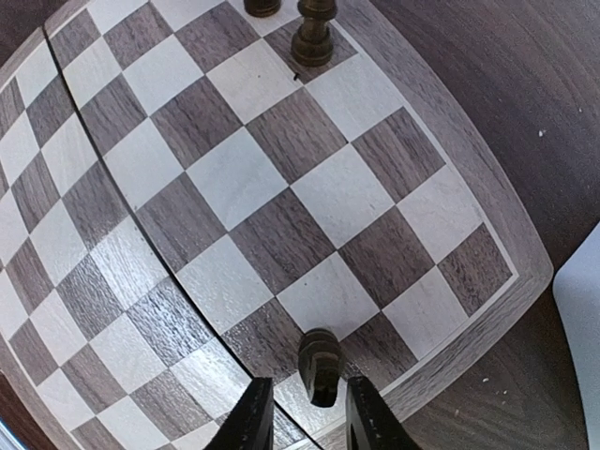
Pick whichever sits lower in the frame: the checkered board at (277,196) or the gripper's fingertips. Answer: the gripper's fingertips
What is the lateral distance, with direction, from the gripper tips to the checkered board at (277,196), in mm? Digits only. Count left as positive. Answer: 12
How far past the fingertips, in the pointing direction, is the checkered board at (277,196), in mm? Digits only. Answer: 53
